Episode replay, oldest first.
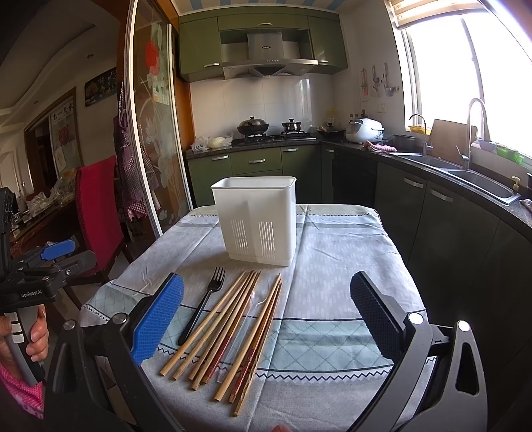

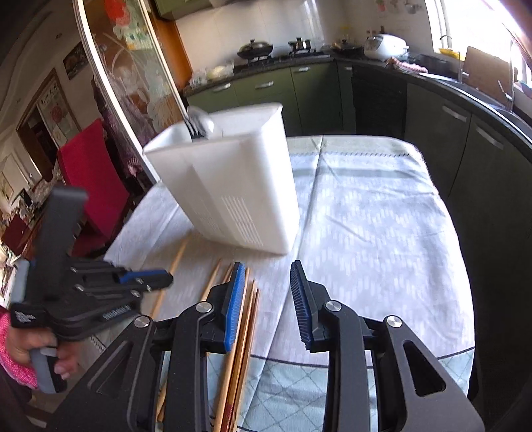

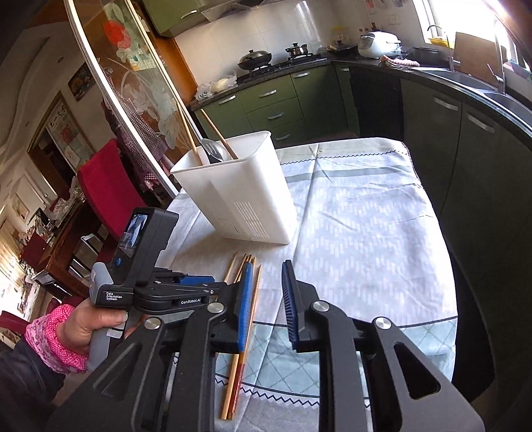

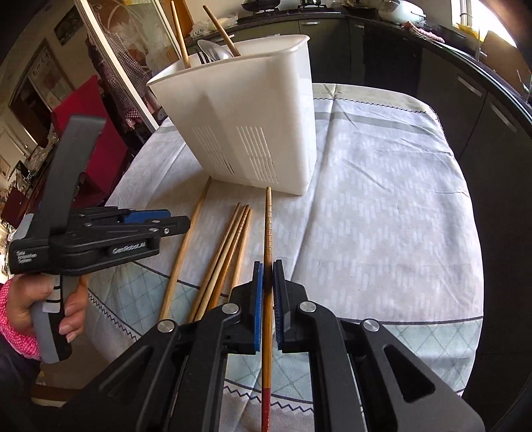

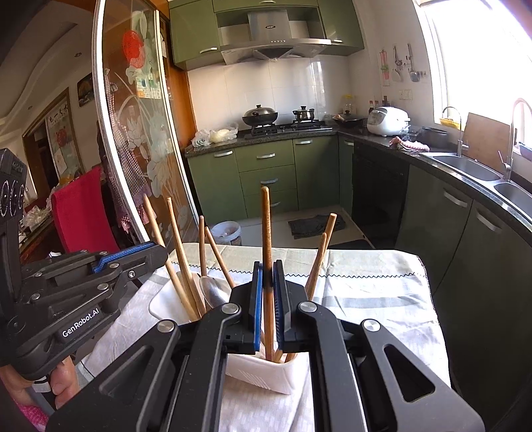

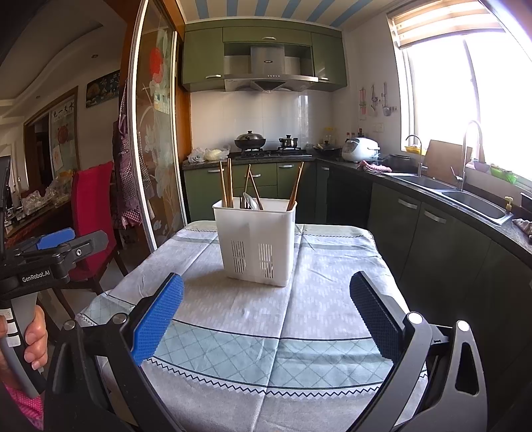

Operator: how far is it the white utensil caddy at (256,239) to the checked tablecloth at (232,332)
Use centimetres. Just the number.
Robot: 16.1
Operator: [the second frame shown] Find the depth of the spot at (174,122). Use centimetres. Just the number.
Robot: 122.2
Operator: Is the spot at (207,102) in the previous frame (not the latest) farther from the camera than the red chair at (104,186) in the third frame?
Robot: Yes
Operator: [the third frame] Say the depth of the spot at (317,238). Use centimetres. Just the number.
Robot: 29.2
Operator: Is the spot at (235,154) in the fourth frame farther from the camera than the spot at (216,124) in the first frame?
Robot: No
